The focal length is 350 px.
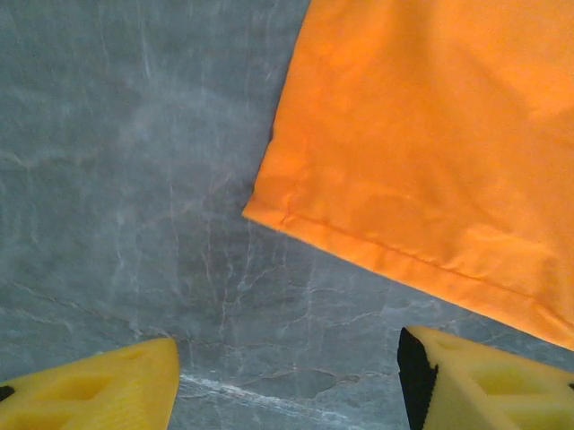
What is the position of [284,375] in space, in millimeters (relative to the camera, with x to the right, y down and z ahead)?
(1, 86, 189)

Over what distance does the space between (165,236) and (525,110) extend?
21.1cm

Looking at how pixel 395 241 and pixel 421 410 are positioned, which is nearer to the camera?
pixel 421 410

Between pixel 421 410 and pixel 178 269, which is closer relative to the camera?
pixel 421 410

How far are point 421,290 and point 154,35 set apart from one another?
194 mm

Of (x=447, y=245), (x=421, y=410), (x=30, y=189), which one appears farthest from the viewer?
(x=447, y=245)

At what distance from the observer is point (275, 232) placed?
0.609 feet

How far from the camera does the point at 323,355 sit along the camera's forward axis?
191 millimetres

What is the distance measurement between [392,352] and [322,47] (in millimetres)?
170

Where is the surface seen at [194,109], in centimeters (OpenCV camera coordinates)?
(-4.5, -5.4, 17.8)

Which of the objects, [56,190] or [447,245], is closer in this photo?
[56,190]

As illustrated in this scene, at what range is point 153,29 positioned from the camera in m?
0.174

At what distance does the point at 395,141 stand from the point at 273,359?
0.134 meters

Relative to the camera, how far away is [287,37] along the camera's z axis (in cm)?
18.3

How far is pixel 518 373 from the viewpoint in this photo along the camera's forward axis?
68 mm

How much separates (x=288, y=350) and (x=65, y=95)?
6.73 inches

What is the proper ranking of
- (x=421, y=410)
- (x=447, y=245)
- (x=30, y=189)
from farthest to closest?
(x=447, y=245), (x=30, y=189), (x=421, y=410)

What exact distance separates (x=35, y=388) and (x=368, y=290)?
15.9 cm

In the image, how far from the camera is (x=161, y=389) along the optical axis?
8.3cm

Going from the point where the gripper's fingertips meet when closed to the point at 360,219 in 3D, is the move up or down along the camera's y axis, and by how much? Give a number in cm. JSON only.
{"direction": "up", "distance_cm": 3.3}

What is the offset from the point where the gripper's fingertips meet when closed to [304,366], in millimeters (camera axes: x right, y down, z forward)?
(11, 47, 97)

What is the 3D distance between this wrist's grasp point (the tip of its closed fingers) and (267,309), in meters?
0.094

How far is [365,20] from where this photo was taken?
185 millimetres

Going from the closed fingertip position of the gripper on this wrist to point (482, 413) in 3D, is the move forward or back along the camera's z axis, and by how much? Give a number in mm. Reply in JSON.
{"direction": "back", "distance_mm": 38}

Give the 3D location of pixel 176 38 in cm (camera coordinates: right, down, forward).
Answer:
(-5.3, -8.9, 17.5)

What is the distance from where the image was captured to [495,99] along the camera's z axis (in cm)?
19.9

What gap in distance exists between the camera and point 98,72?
6.72 inches
